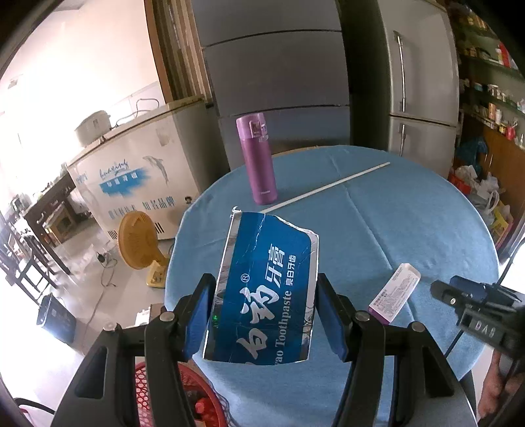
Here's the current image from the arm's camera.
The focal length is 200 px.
[request] Placing ten identical items end to end, which would make the shorter row: ten of the yellow fan or the blue toothpaste box at pixel (261, 321)?
[reply] the blue toothpaste box
[request] Suppose the yellow fan gets nudged to the left in the picture; would it end up more centred?
[reply] no
[request] When the wrist drifts right in the image from above the long white strip, is it going toward or away from the yellow fan?
[reply] away from
[request] If the two objects were actually the same size, which would look smaller in the image, the purple flask or the yellow fan?
[reply] the yellow fan
[request] After applying np.flipud to the image, which would appear lower, the yellow fan or the purple flask?
[reply] the purple flask
[request] If a claw at its widest opening fit the purple flask with no room to spare, could it pick up the yellow fan?
[reply] no
